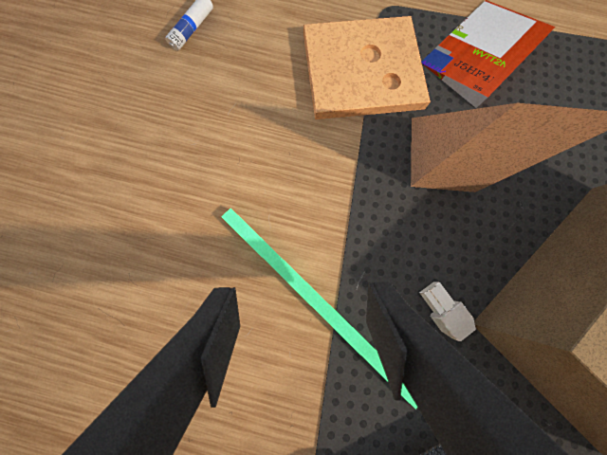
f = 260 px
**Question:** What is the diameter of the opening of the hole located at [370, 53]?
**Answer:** 1.5 centimeters

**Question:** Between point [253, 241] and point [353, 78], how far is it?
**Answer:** 13.1 centimeters

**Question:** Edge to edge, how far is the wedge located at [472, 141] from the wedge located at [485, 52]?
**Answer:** 1.3 centimeters

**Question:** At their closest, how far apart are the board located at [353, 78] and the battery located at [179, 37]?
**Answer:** 7.1 centimeters

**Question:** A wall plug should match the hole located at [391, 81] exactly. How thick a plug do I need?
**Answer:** 1.3 centimeters

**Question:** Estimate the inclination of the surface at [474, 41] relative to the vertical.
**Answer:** 78 deg

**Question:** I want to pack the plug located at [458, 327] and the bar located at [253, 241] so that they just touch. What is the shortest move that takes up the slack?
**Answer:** 3.6 centimeters

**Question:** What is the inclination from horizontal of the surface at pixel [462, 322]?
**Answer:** 2 deg

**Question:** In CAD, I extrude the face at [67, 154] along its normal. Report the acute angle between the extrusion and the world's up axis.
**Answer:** 0 deg

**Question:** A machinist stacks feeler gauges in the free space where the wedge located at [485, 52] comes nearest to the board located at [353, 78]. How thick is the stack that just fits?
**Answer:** 0.4 centimeters

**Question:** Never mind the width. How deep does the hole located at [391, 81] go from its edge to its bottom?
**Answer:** 0.4 centimeters

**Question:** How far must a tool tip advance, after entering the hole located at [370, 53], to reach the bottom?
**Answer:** 0.3 centimeters

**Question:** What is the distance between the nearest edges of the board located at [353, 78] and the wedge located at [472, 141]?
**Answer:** 0.6 centimeters

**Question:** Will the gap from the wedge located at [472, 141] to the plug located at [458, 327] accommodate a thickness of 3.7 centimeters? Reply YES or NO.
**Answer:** YES

